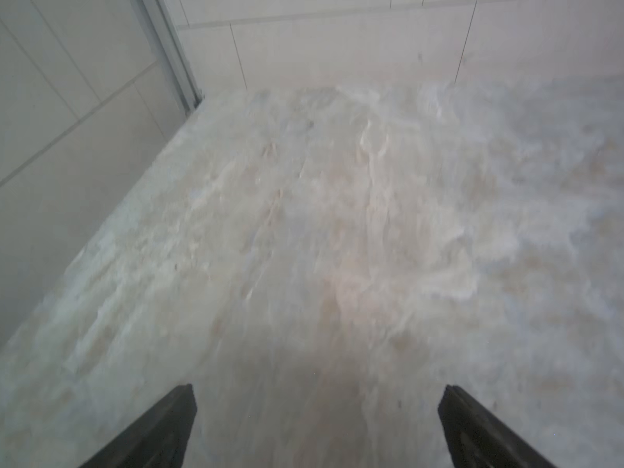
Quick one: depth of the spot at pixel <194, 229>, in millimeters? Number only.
236
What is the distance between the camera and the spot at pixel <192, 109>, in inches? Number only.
17.4
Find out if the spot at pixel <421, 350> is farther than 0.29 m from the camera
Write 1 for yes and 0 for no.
0
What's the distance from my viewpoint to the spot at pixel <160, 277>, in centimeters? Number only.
20.6
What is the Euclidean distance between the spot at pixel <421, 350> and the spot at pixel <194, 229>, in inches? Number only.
7.9
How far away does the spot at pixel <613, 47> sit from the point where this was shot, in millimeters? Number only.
323
